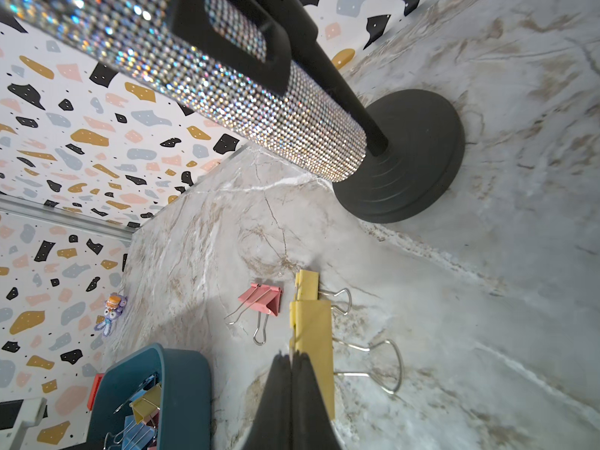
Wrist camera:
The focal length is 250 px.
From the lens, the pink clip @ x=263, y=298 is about 27 centimeters away.
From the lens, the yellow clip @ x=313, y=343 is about 12 centimeters away.
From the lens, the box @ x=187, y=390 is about 28 centimeters away.
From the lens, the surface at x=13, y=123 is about 41 centimeters away.
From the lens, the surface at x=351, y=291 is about 22 centimeters away.
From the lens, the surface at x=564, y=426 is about 13 centimeters away.
